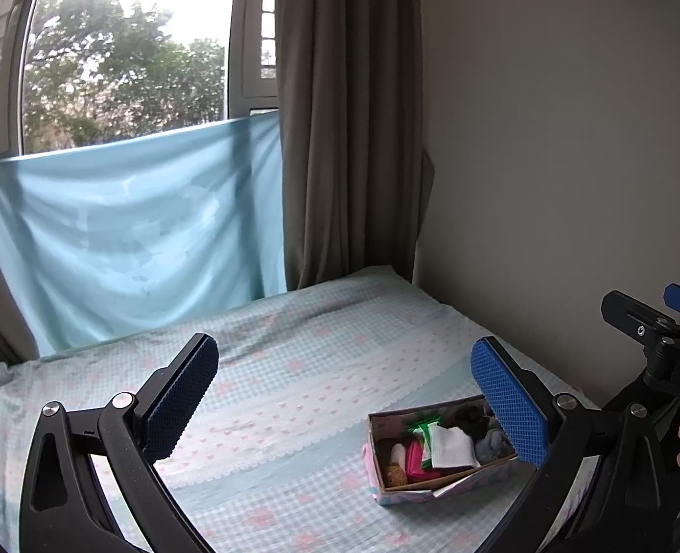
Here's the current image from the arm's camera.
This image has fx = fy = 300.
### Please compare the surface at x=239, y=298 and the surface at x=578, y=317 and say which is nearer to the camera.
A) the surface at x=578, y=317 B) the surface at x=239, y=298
A

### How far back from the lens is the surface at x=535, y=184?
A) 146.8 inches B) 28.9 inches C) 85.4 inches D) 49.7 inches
B

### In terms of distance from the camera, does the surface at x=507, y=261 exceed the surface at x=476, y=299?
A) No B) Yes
A

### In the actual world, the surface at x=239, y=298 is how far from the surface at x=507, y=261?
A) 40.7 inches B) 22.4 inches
A

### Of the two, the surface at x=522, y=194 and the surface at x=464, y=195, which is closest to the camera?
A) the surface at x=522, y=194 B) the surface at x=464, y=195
A

